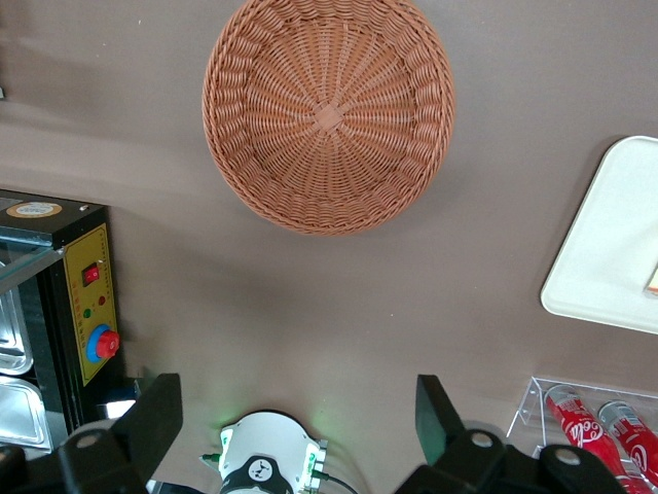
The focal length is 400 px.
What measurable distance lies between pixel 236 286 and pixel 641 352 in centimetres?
64.6

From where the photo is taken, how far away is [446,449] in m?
0.102

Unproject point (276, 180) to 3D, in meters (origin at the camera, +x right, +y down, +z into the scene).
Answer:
(-0.076, -0.097, 0.541)

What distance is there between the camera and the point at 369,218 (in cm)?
51.8

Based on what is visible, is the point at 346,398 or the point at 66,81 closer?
the point at 66,81

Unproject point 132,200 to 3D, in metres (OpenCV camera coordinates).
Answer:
(-0.293, -0.077, 0.583)

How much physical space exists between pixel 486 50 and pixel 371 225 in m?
0.249

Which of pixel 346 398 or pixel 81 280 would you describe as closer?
pixel 81 280

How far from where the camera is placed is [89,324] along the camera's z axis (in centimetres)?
57.7

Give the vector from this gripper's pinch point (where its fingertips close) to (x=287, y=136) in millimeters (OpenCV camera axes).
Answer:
(-45, -202, 350)

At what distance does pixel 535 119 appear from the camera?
19.66 inches

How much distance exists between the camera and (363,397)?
704mm

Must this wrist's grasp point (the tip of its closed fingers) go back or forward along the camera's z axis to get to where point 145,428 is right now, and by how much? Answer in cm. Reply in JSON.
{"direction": "back", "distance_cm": 4.5}

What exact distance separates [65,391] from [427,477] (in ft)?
2.129

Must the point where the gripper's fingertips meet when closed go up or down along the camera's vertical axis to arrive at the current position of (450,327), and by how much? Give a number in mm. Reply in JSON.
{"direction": "down", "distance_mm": 67}

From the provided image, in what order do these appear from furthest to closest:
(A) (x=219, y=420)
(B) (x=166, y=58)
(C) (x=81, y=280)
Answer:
(A) (x=219, y=420) → (C) (x=81, y=280) → (B) (x=166, y=58)

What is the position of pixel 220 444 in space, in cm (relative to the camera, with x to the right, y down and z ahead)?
(-21.8, 37.5, 77.7)

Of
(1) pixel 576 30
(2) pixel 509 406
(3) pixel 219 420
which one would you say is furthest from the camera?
(3) pixel 219 420

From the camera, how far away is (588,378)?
0.652 m

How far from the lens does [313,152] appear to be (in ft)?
1.711

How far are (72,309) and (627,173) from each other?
755 millimetres

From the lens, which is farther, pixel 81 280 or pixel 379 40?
pixel 81 280

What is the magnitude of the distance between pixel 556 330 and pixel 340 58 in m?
0.513

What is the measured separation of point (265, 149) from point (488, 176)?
0.982ft

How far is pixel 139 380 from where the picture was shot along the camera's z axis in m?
0.722

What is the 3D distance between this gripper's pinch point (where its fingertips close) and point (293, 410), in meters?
0.613

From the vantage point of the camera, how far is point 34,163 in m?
0.570
